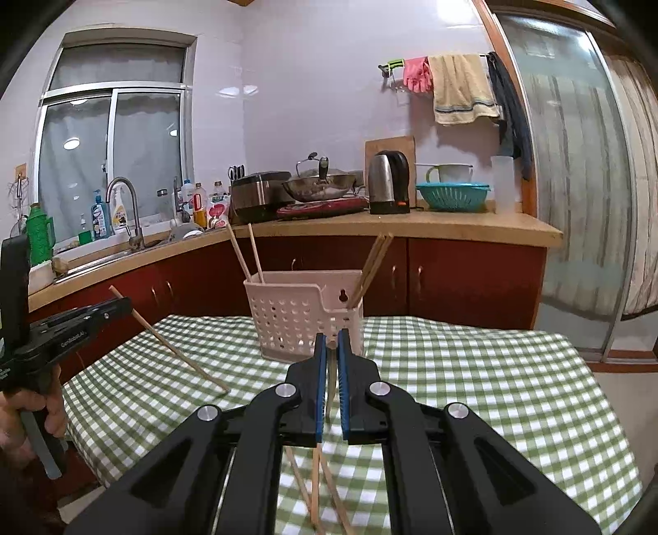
Which sits closer to the camera, point x=227, y=169 or point x=494, y=96, in this frame? Answer in a sentence.
=> Between point x=227, y=169 and point x=494, y=96, the lens is nearest to point x=494, y=96.
Give the 3D distance separating point x=507, y=321 and point x=227, y=72. A rough figure will do. Answer in a sentence.
=> Measured point to point, point x=507, y=321 and point x=227, y=72 are 2214 mm apart.
How far does the camera sit from point x=507, y=321? A rough figure will do. Answer in a sentence.
=> Along the camera's viewing axis, point x=507, y=321 is 533 mm out.
What's farther from the viewpoint: point x=142, y=142 or point x=302, y=429? Answer in a sentence.
=> In terms of distance to the camera, between point x=142, y=142 and point x=302, y=429 the larger belongs to point x=142, y=142.
Quick one: depth of point x=227, y=72? A rough figure will do. Answer in a sentence.
=> The camera sees point x=227, y=72 at a depth of 1306 mm.
What's the camera depth reading for point x=204, y=331? A rough figure will do. Answer in a sentence.
=> Point x=204, y=331 is at a depth of 540 mm.
